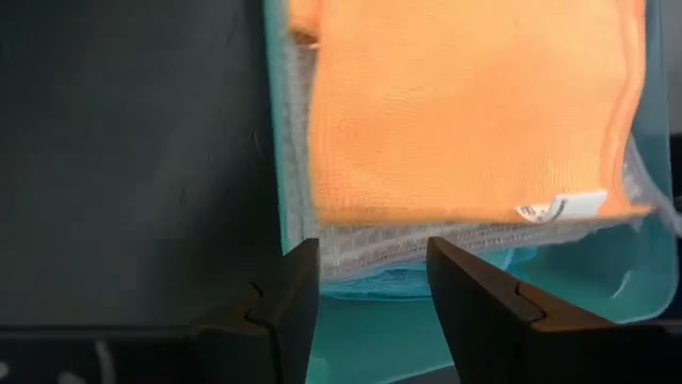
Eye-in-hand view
In the depth comparison of the spot at pixel (289, 81) and the spot at pixel (47, 137), the closer one is the spot at pixel (289, 81).
Seen from the camera, the spot at pixel (100, 198) lies at a depth of 16 cm.
In camera coordinates, the spot at pixel (41, 305) has a depth of 15 cm.
The distance between the lens and the spot at pixel (18, 57) is 15 cm.
The estimated depth of the spot at pixel (590, 299) from the camera is 17 cm.
